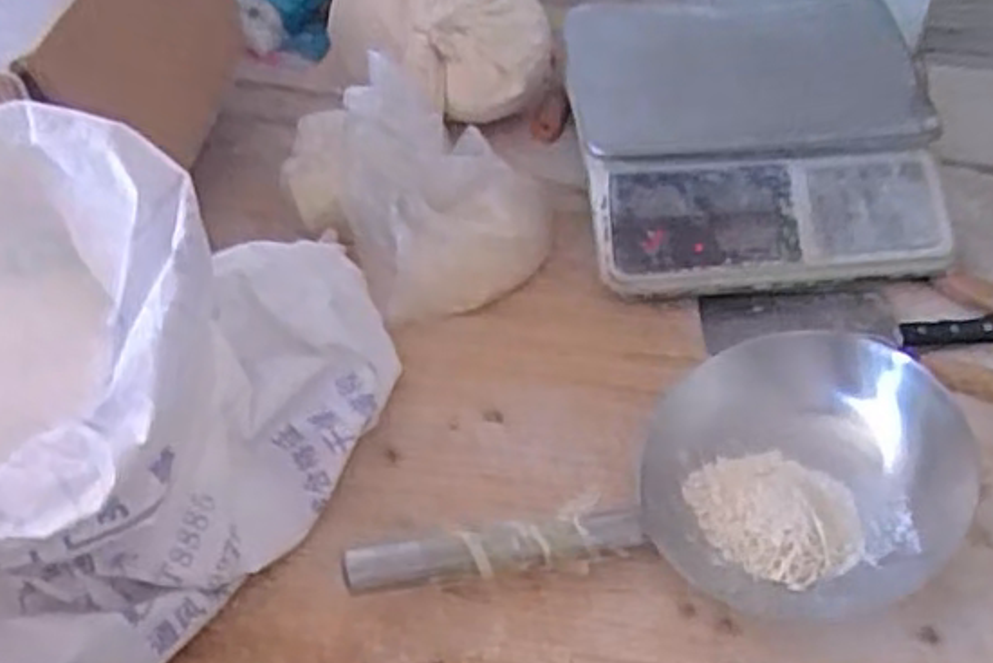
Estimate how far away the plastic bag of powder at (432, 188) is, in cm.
93.7
